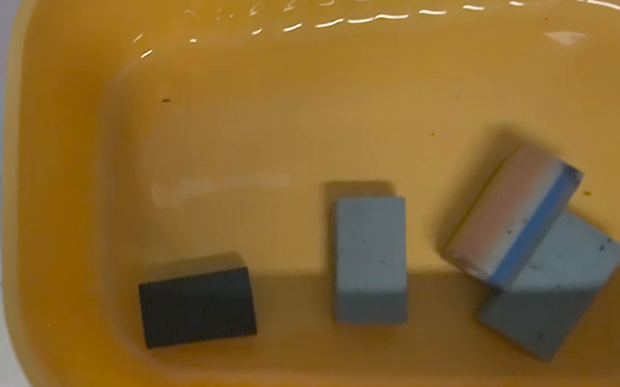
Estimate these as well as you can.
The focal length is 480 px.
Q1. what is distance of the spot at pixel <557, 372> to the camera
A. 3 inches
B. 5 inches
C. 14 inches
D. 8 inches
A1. D. 8 inches

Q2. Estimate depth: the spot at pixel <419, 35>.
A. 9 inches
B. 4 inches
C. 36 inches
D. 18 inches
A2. A. 9 inches

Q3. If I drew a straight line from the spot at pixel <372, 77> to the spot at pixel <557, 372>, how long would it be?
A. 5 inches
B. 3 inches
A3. A. 5 inches

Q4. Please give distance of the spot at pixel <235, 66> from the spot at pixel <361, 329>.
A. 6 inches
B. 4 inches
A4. B. 4 inches

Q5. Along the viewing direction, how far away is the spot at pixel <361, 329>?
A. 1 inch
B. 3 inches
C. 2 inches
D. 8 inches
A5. D. 8 inches

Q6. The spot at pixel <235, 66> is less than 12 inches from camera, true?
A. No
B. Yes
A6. B. Yes

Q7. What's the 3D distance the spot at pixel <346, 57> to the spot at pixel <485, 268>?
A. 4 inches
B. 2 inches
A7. A. 4 inches

